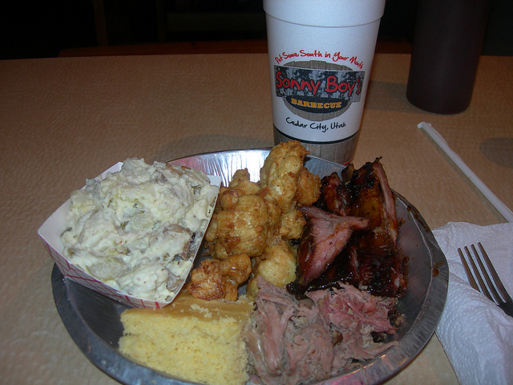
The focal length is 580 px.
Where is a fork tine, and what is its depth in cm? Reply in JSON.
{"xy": [494, 274], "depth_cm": 40.0}
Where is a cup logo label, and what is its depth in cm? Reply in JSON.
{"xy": [317, 89], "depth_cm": 42.5}
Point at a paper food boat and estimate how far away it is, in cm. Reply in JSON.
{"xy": [87, 279], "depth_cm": 34.8}
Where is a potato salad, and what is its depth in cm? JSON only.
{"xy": [139, 227], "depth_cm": 36.4}
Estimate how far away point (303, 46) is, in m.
0.411
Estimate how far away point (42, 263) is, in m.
0.433
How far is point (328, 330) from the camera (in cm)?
35.1
